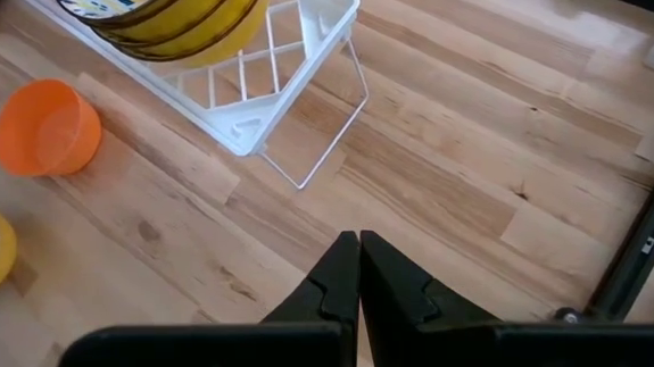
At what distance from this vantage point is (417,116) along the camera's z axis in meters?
0.385

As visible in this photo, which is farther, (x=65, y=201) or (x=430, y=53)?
(x=65, y=201)

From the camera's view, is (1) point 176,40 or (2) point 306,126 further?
(2) point 306,126

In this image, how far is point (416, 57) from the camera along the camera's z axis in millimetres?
399

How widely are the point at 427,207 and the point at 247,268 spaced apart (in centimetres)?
19.4

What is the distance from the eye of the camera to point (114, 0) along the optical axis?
0.717 feet

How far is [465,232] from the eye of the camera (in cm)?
35.2

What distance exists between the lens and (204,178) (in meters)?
0.416

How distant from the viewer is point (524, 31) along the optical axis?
38.2cm

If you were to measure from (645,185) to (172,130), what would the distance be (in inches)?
19.27

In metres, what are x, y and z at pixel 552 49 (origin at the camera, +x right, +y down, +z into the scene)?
(0.230, -0.137, 0.373)

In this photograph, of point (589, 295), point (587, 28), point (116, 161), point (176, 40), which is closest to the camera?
point (176, 40)

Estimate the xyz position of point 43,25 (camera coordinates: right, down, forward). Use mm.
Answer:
(-398, -222, 512)

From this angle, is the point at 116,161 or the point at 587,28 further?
the point at 116,161

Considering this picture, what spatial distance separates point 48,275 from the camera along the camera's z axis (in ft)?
1.404

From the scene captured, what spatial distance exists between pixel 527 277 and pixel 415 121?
183 millimetres

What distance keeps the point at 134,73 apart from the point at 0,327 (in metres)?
0.376

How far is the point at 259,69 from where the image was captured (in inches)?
16.97

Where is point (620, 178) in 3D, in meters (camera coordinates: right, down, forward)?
(0.271, -0.004, 0.337)

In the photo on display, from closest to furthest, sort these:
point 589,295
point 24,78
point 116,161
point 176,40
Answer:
point 176,40 < point 589,295 < point 116,161 < point 24,78

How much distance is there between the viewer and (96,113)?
1.517ft

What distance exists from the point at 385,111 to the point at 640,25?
26.4cm

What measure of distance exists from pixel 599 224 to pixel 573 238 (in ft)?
0.086
